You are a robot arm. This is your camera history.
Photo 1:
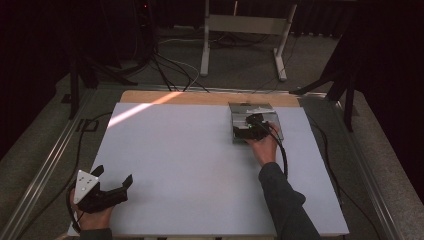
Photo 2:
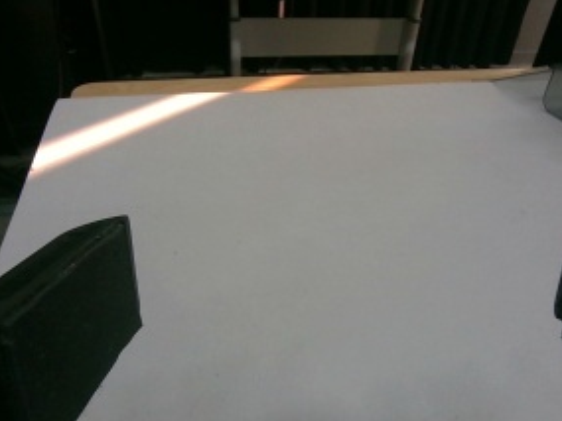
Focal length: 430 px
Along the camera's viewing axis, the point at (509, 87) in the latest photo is 1.6 feet out.
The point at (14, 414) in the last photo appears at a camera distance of 0.2 feet.
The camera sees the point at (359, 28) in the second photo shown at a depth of 6.0 feet.
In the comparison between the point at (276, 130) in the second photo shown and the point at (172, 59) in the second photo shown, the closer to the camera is the point at (276, 130) in the second photo shown.
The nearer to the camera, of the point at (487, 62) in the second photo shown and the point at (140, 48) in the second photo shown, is the point at (140, 48) in the second photo shown.
